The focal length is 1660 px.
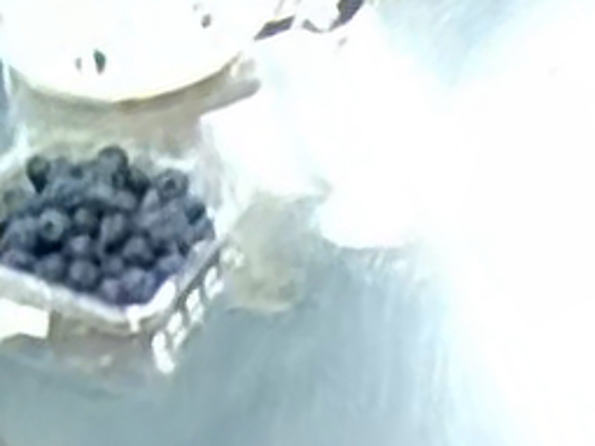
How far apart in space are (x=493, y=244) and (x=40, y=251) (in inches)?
20.64

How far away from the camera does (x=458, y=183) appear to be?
3.778 ft

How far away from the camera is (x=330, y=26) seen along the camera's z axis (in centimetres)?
97.7

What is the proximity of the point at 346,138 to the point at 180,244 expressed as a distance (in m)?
0.259

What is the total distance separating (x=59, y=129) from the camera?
2.919 ft

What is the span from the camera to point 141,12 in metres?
0.896

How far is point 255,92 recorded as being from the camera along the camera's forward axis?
95.6 cm

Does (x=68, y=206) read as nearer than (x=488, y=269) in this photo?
Yes

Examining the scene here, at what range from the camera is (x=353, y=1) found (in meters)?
0.984

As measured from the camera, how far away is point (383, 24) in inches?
39.59

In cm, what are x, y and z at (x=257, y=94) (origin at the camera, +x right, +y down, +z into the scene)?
(-2.3, -7.4, 95.8)

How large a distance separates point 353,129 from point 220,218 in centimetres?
22.7

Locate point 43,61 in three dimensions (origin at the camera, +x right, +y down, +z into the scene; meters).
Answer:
(-0.139, -0.088, 0.900)

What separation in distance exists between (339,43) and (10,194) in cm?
25.9

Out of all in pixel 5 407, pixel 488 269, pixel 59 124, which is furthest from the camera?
pixel 488 269

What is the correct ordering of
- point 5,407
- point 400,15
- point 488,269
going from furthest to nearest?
point 488,269
point 400,15
point 5,407

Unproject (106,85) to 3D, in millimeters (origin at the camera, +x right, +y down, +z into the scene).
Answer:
(-107, -77, 920)

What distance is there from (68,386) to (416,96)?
0.393m

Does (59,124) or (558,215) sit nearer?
(59,124)

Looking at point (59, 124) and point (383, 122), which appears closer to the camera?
point (59, 124)

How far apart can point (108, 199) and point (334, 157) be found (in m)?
0.246

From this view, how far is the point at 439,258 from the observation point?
1.171 metres

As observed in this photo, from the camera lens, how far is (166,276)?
0.770 metres
